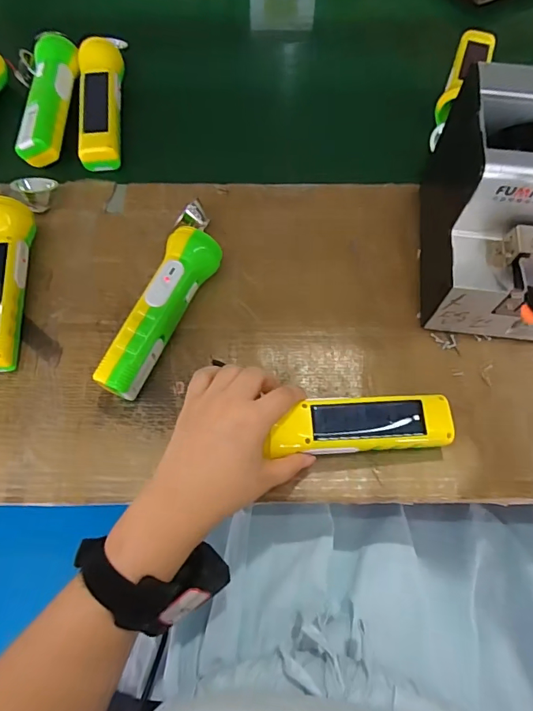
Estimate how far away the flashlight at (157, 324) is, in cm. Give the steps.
Edge pixels: (204, 231), (114, 394)
True size ~ 17.1 cm
Size in pixels = sqrt((204 - 114)**2 + (394 - 231)**2) = 186 px
Focal length ~ 450 px
Distance = focal length * true size / size in pixels = 450 * 17.1 / 186 = 41.4 cm
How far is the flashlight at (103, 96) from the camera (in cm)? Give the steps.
Edge pixels: (101, 36), (101, 171)
True size ~ 15.9 cm
Size in pixels = 171 - 36 = 135 px
Distance = focal length * true size / size in pixels = 450 * 15.9 / 135 = 53.0 cm
